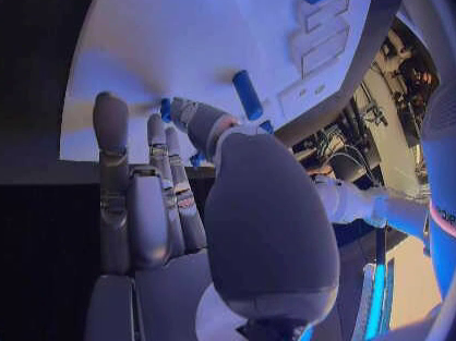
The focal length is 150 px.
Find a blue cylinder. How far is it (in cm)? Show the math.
Pixel: (252, 107)
Endpoints: (238, 72), (257, 118)
Span in the image = √((257 - 238)² + (118 - 72)²) = 50 px
True span ≈ 4.2 cm
Depth = focal length × true span / span in the image = 150 × 4.2 / 50 = 12.6 cm
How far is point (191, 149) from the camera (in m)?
0.268
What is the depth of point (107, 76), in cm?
8.6
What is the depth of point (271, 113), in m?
0.251
